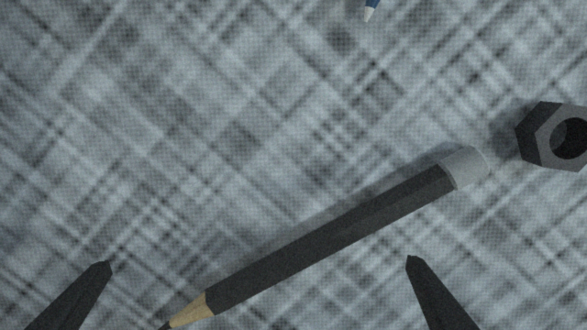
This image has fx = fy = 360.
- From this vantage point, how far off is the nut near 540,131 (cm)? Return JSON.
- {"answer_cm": 10.4}
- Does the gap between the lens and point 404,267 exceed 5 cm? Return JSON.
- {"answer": true}
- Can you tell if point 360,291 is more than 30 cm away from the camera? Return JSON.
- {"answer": false}
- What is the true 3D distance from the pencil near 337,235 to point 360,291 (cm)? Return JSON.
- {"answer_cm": 3.1}
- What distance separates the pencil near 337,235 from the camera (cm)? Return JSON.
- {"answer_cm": 11.2}
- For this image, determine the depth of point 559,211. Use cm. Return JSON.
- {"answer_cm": 12.1}
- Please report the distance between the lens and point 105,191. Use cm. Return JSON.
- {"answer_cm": 11.9}
